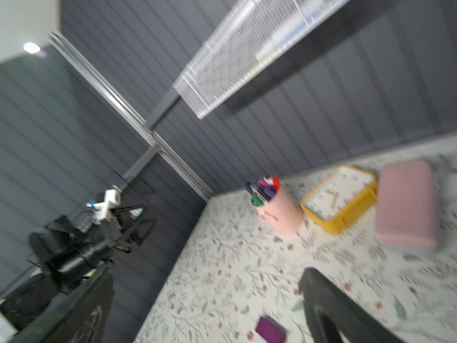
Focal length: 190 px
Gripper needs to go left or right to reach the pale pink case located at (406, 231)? right
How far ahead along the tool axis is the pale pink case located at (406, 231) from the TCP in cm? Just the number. 16.9
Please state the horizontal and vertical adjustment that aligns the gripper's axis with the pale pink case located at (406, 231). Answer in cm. 30.7 right; 13.0 down
